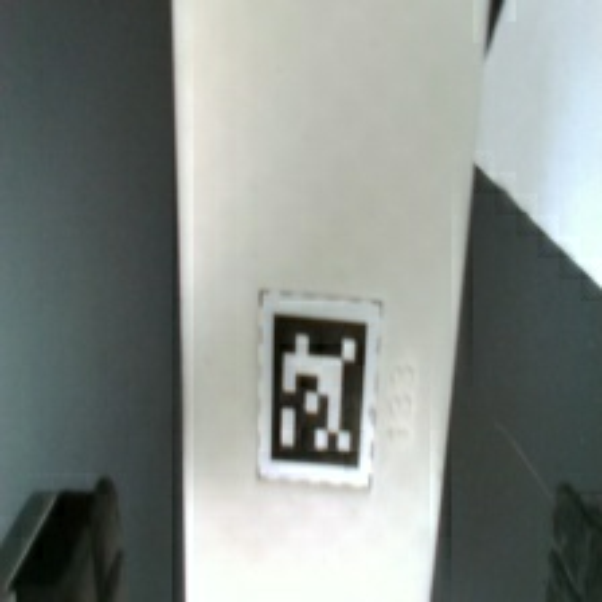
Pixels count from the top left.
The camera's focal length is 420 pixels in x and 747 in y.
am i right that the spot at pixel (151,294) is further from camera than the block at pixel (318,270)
Yes

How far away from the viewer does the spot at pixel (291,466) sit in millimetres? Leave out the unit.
98

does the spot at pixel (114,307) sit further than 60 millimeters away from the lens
Yes

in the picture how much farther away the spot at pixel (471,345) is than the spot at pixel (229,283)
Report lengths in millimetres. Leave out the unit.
34

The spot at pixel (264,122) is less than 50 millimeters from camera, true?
No

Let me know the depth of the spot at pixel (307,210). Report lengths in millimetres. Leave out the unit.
87

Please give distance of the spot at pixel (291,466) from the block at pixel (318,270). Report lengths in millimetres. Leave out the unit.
27

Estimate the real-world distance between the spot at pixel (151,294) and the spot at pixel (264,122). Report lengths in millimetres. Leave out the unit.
54

